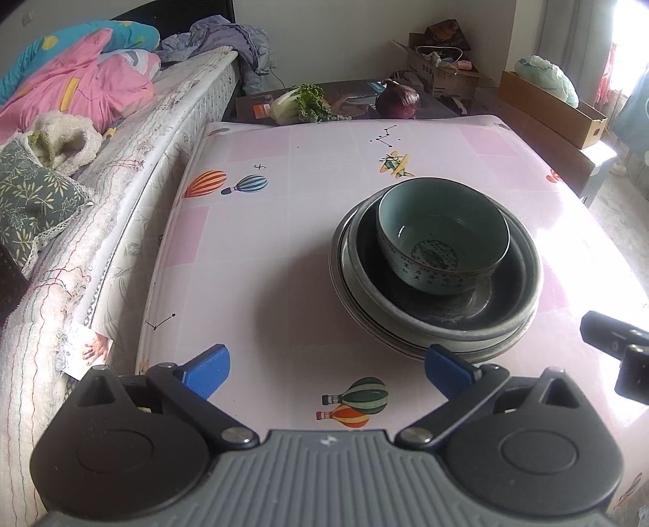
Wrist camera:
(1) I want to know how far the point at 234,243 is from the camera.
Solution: 12.9 inches
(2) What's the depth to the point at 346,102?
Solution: 27.4 inches
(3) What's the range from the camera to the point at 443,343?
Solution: 7.7 inches
